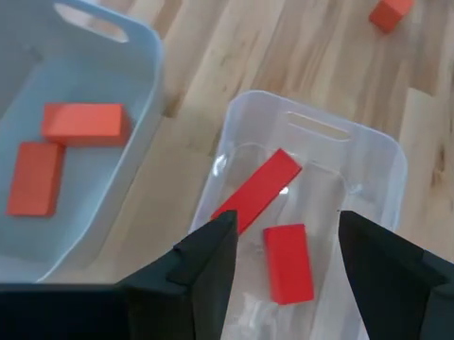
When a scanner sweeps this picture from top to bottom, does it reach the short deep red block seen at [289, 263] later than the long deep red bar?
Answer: yes
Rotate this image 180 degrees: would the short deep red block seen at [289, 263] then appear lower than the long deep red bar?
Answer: no
